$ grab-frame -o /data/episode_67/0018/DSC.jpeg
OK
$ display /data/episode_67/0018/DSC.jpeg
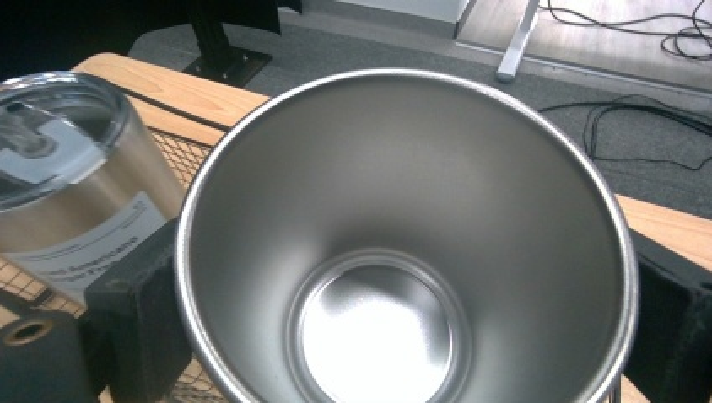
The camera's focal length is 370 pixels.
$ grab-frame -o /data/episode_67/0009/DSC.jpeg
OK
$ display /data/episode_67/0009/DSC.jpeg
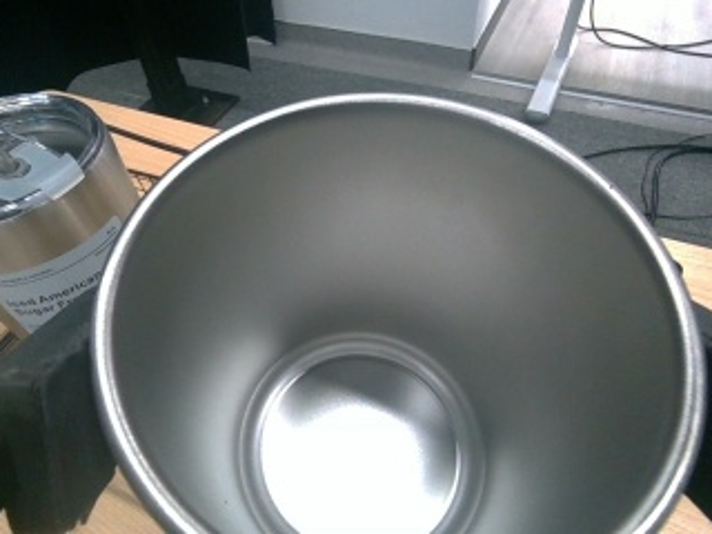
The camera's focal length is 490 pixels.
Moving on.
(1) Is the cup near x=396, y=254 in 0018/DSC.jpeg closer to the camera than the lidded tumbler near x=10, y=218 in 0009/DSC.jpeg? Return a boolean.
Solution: true
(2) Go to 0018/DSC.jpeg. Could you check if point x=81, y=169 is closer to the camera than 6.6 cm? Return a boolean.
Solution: false
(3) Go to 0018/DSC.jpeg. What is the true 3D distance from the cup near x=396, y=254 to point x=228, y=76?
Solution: 155.9 cm
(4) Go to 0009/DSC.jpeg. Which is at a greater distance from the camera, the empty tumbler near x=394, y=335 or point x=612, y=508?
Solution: the empty tumbler near x=394, y=335
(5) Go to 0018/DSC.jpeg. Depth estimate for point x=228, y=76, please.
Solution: 148.3 cm
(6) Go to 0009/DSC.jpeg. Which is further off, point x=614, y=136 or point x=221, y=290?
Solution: point x=614, y=136
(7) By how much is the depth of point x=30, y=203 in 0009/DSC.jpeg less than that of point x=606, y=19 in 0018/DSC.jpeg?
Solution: 149.8 cm
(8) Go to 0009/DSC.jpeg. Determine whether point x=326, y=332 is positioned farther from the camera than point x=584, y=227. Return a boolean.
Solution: true
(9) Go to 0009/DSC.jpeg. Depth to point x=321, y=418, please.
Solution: 10.7 cm
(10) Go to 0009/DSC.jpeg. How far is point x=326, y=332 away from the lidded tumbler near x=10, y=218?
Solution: 13.9 cm
